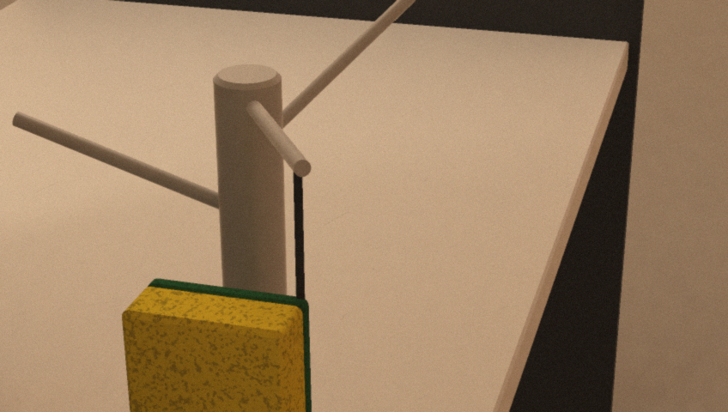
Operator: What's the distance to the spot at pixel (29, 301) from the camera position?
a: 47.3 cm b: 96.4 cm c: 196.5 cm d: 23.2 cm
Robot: b: 96.4 cm
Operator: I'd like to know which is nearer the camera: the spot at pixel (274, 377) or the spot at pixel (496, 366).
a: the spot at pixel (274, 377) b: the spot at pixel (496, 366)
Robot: a: the spot at pixel (274, 377)
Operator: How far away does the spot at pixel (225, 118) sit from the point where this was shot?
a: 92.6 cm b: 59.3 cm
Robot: b: 59.3 cm
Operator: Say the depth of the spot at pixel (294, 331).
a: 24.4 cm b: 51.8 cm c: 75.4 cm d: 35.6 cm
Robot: b: 51.8 cm
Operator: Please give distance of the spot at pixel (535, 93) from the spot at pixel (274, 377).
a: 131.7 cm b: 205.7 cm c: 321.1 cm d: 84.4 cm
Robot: d: 84.4 cm
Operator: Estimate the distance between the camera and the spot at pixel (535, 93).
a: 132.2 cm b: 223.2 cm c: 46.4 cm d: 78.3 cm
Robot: a: 132.2 cm
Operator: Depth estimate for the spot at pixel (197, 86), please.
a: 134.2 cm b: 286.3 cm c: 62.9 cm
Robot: a: 134.2 cm
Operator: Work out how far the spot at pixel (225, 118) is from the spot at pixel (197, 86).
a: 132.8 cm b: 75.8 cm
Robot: b: 75.8 cm
